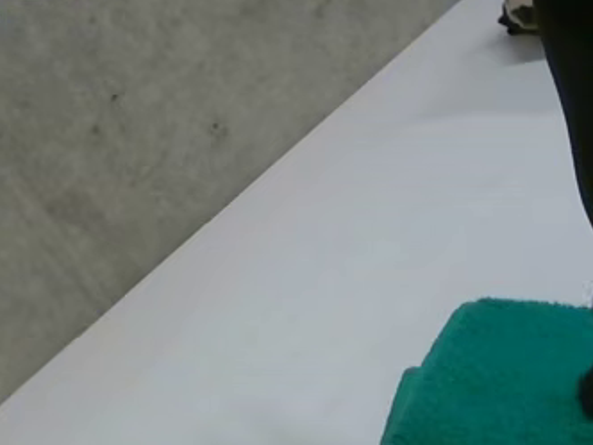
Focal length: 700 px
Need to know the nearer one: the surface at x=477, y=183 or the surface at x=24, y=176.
The surface at x=477, y=183 and the surface at x=24, y=176 differ in depth, and the closer of them is the surface at x=477, y=183.
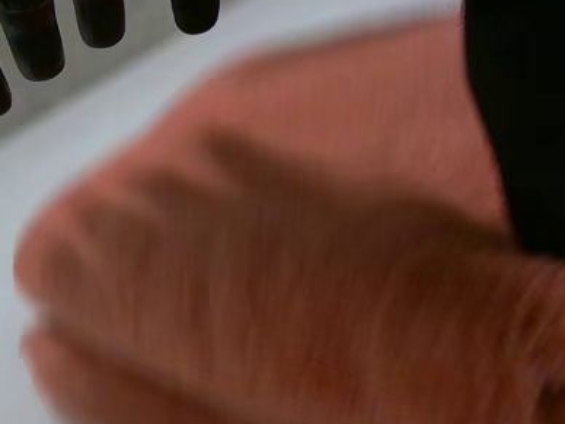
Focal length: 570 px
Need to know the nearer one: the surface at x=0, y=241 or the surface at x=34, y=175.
The surface at x=0, y=241 and the surface at x=34, y=175 differ in depth, and the closer of them is the surface at x=0, y=241.
